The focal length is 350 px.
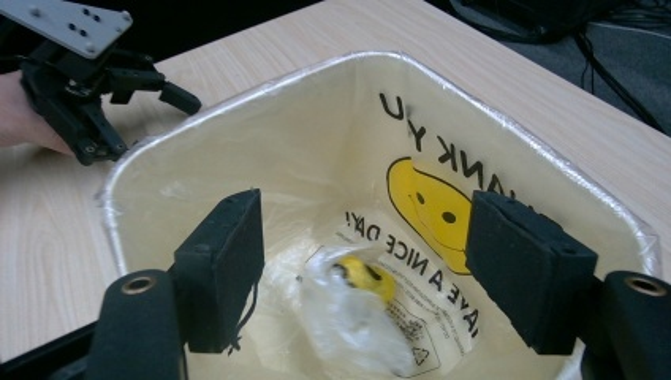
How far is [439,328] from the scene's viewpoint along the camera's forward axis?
23.2 centimetres

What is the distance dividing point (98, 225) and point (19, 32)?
15.7 cm

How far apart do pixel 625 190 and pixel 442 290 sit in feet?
0.64

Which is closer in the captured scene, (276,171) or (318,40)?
(276,171)

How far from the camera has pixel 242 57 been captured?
44.0cm

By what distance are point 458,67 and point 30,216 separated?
46.4 cm

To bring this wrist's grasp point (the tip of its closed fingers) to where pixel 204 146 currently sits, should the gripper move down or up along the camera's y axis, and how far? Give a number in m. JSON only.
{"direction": "up", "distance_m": 0.028}

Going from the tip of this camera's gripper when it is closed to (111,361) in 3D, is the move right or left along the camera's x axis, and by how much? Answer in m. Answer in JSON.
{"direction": "left", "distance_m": 0.040}

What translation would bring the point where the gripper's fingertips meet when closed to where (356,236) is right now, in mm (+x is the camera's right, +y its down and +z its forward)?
(8, 31, 159)

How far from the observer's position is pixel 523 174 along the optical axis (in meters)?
0.15

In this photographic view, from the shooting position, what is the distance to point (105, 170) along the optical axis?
338mm

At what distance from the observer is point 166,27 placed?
536 millimetres

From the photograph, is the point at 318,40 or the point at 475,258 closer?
the point at 475,258

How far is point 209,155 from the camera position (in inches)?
6.77

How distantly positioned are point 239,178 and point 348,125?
0.243 feet

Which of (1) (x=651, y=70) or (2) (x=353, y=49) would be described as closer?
(2) (x=353, y=49)

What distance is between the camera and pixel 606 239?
0.407 feet

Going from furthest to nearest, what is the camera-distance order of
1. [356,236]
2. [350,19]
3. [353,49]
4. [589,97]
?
1. [350,19]
2. [353,49]
3. [589,97]
4. [356,236]

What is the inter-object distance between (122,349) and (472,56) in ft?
1.51

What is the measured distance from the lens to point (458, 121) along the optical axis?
0.17m

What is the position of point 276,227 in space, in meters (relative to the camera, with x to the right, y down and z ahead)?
(-0.041, 0.027, 0.243)

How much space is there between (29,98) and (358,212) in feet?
0.93

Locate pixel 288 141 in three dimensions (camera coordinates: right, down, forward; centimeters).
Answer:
(-2.6, -2.7, 19.7)

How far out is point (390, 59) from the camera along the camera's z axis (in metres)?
0.18

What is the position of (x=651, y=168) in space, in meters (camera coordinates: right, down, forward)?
(0.286, -0.019, 0.309)

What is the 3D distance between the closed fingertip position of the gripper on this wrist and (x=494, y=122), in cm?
8.0

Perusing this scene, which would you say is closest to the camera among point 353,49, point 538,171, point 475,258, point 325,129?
point 475,258
